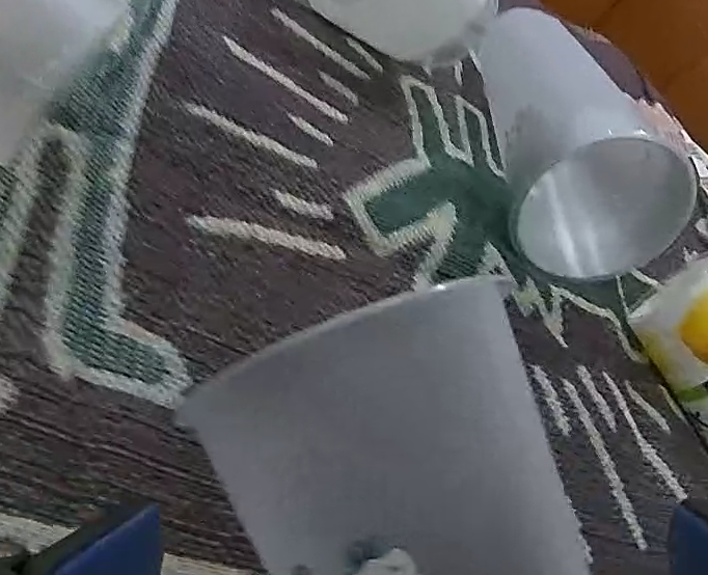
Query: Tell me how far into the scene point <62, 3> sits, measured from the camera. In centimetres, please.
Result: 17.6 centimeters
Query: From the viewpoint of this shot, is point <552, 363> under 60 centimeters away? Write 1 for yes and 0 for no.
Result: 1
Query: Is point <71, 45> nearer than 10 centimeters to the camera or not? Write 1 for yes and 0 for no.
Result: 0
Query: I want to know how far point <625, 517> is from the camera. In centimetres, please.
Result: 28.0 centimeters
